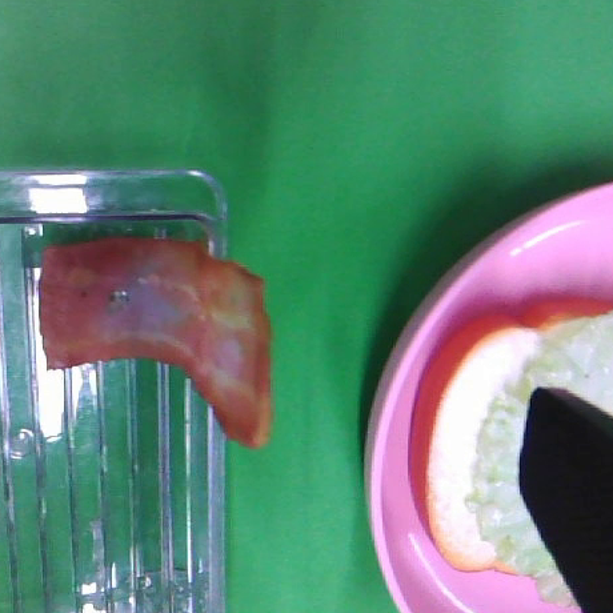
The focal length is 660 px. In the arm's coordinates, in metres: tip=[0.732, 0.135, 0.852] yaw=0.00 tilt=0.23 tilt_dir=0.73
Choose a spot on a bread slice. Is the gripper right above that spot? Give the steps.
Bread slice: at (495, 360)
Spot straight below the gripper: (224, 357)
Error right in the image ~ 0.101 m
Error up in the image ~ -0.022 m
Image right, in the arm's axes = (cos(yaw), sin(yaw)) = (cos(0.00), sin(0.00)) = (1.000, 0.000)
Image up, in the arm's axes = (-sin(yaw), cos(yaw)) = (0.000, 1.000)
Move = error right * image right + error up * image up = 0.101 * (1.000, 0.000) + (-0.022) * (0.000, 1.000) = (0.101, -0.022) m
Target = tip + move = (0.732, 0.135) + (0.101, -0.022) = (0.833, 0.113) m
Distance to move = sqrt(0.101**2 + (-0.022)**2) = 0.103 m
Lined up (within 0.02 m)? 0.103 >= 0.02, so no
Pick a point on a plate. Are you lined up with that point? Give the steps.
Plate: at (608, 241)
Spot straight below the gripper: (224, 357)
Error right in the image ~ 0.152 m
Error up in the image ~ 0.016 m
Image right, in the arm's axes = (cos(yaw), sin(yaw)) = (cos(0.00), sin(0.00)) = (1.000, 0.000)
Image up, in the arm's axes = (-sin(yaw), cos(yaw)) = (0.000, 1.000)
Move = error right * image right + error up * image up = 0.152 * (1.000, 0.000) + 0.016 * (0.000, 1.000) = (0.152, 0.016) m
Target = tip + move = (0.732, 0.135) + (0.152, 0.016) = (0.884, 0.151) m
Distance to move = sqrt(0.152**2 + 0.016**2) = 0.153 m
Lined up (within 0.02 m)? 0.153 >= 0.02, so no
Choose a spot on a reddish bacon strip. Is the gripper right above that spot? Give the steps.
Reddish bacon strip: at (121, 297)
Spot straight below the gripper: (224, 357)
Error right in the image ~ -0.026 m
Error up in the image ~ -0.003 m
Image right, in the arm's axes = (cos(yaw), sin(yaw)) = (cos(0.00), sin(0.00)) = (1.000, 0.000)
Image up, in the arm's axes = (-sin(yaw), cos(yaw)) = (0.000, 1.000)
Move = error right * image right + error up * image up = -0.026 * (1.000, 0.000) + (-0.003) * (0.000, 1.000) = (-0.026, -0.003) m
Target = tip + move = (0.732, 0.135) + (-0.026, -0.003) = (0.706, 0.132) m
Distance to move = sqrt((-0.026)**2 + (-0.003)**2) = 0.026 m
Lined up (within 0.02 m)? 0.026 >= 0.02, so no
